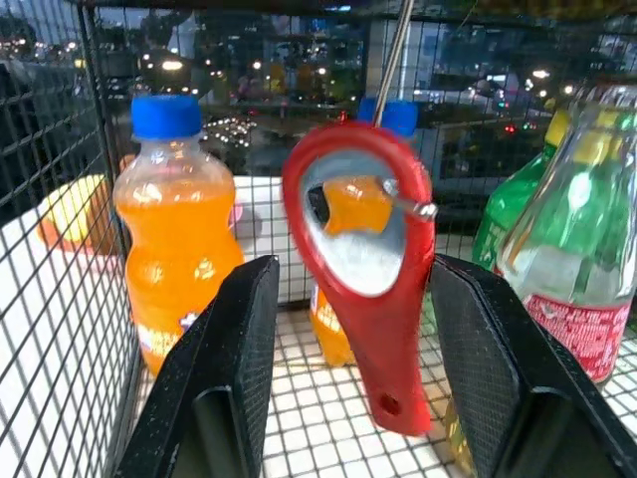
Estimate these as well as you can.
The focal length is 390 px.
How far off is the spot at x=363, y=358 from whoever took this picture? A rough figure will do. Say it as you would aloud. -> five inches
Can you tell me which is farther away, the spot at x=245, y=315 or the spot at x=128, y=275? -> the spot at x=128, y=275
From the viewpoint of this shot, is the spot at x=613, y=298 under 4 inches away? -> no
